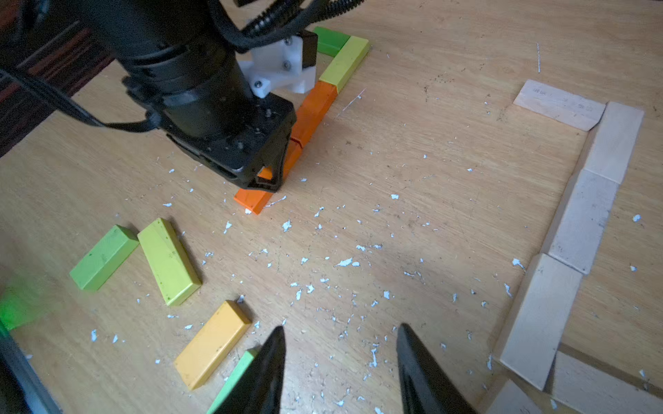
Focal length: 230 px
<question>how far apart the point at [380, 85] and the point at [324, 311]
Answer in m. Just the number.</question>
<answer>0.264</answer>
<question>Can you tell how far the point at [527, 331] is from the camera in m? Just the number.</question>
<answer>0.173</answer>
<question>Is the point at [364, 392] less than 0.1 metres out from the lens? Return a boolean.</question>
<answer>False</answer>
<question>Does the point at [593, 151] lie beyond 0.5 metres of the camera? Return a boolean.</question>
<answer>False</answer>
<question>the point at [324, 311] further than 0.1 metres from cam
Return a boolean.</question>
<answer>True</answer>
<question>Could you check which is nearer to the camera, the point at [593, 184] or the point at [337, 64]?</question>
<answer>point at [593, 184]</answer>
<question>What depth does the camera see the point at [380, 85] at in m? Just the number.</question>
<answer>0.305</answer>
